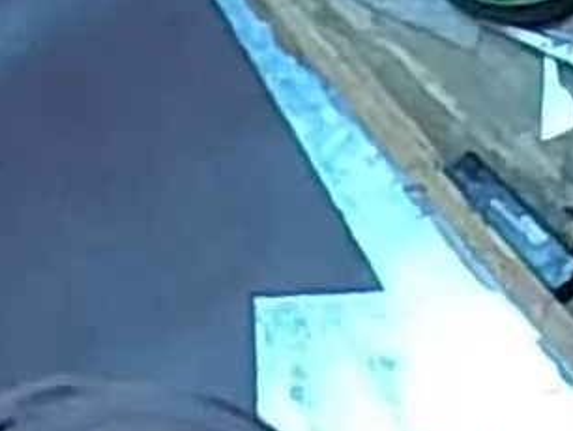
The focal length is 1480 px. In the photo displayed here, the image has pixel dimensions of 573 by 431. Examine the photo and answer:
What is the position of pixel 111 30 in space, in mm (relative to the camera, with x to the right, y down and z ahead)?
(-83, -88, 707)

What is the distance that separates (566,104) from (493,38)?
5.2 cm

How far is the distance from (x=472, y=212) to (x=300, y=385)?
0.106 metres

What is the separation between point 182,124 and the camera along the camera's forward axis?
675mm

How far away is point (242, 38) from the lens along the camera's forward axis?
69.0 centimetres

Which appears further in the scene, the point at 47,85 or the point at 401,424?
the point at 47,85

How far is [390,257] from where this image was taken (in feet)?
2.037

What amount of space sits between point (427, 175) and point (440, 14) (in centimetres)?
10.6

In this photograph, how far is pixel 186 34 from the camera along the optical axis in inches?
27.44

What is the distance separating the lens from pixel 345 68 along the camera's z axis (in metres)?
0.685

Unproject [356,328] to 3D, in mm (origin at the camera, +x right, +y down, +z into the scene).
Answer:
(29, 46, 610)

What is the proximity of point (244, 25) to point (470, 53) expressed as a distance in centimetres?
10.8

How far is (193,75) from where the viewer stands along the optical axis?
686mm

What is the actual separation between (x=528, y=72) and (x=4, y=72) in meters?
0.247

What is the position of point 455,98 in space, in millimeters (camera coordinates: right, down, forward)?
(79, -55, 688)

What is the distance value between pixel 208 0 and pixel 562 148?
18.1cm

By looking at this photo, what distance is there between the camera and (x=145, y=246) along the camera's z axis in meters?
0.645

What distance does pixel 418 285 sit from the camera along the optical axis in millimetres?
613

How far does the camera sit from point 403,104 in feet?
2.248
